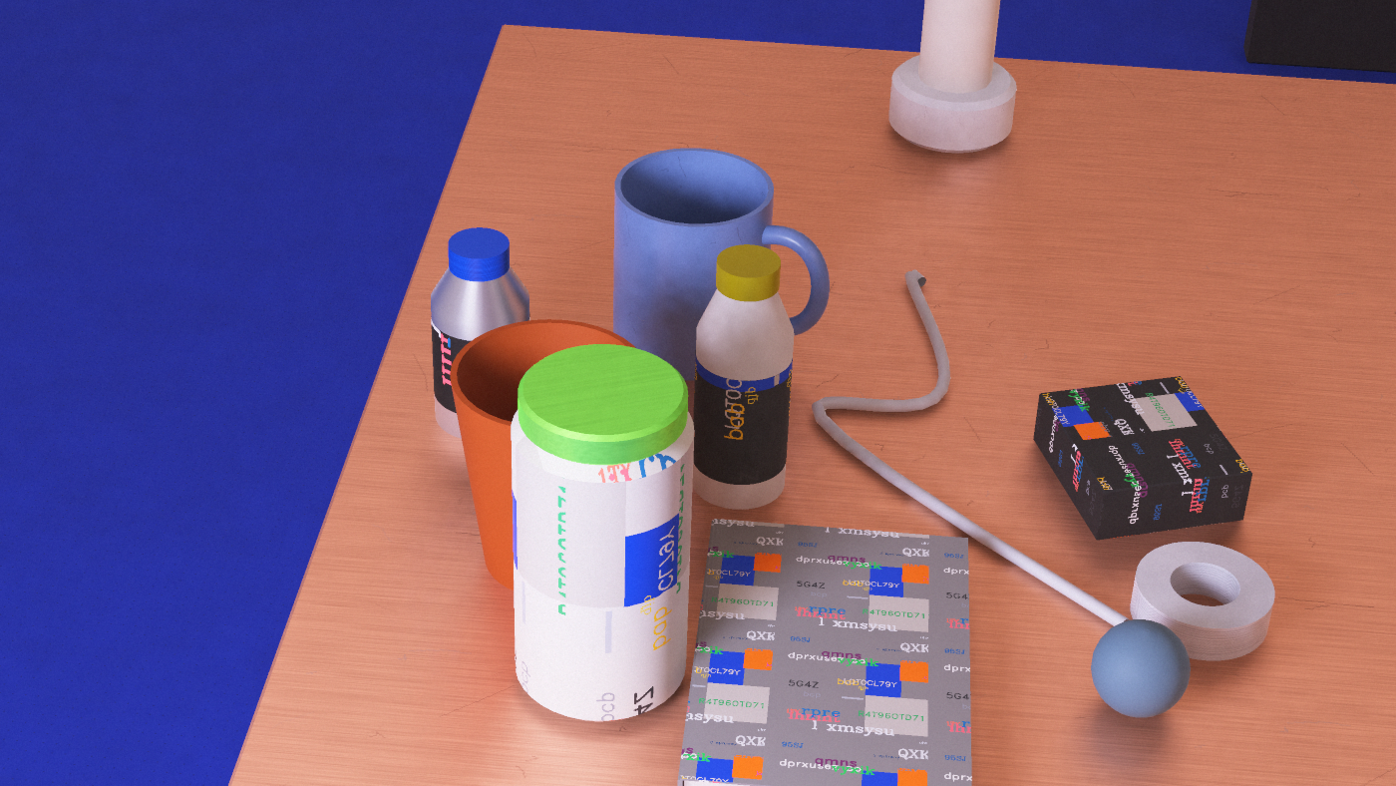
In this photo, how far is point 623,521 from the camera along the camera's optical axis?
0.961 m

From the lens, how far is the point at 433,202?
2797 millimetres

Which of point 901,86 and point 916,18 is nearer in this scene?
point 901,86

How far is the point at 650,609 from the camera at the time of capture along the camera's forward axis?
3.265ft

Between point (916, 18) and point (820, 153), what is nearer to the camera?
point (820, 153)

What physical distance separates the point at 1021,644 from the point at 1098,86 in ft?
1.878

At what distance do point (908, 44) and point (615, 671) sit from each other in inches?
89.67

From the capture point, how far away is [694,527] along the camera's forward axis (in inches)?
45.09

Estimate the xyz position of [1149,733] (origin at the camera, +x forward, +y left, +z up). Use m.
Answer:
(1.034, -0.197, -0.149)

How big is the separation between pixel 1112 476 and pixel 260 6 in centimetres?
229.8

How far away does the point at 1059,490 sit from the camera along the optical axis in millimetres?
1179

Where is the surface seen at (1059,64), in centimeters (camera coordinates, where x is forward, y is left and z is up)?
(156.9, -24.0, 21.8)

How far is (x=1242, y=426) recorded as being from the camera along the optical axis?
1.230 m

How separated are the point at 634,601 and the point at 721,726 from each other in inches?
2.65

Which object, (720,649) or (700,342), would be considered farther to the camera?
(700,342)

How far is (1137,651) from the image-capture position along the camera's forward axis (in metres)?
1.018

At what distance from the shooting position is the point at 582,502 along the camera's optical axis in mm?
955

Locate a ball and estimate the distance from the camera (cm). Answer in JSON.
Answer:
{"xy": [1140, 668], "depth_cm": 101.6}
